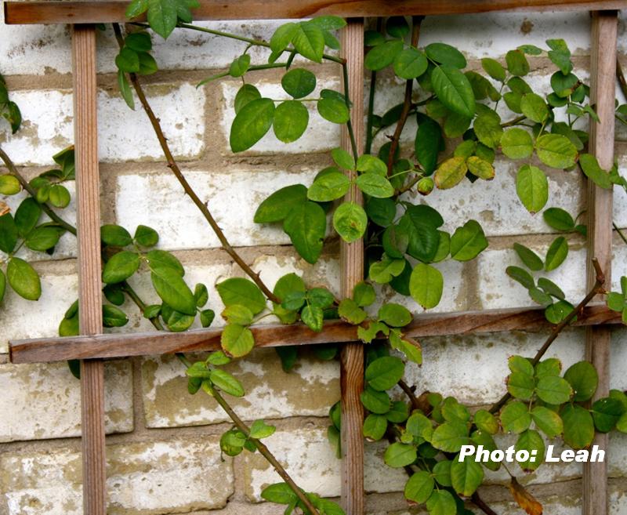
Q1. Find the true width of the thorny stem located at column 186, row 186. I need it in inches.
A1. Best guess: 0.2 in.

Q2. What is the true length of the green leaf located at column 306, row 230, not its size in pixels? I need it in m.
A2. Around 0.053 m, longest side.

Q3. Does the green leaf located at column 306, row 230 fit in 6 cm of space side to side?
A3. Yes

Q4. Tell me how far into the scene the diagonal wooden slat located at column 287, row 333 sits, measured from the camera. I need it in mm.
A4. It's roughly 1129 mm from the lens.

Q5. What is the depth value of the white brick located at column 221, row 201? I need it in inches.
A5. 45.1 in, roughly.

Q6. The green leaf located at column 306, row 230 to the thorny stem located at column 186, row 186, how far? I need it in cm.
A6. Approximately 11.0 cm.

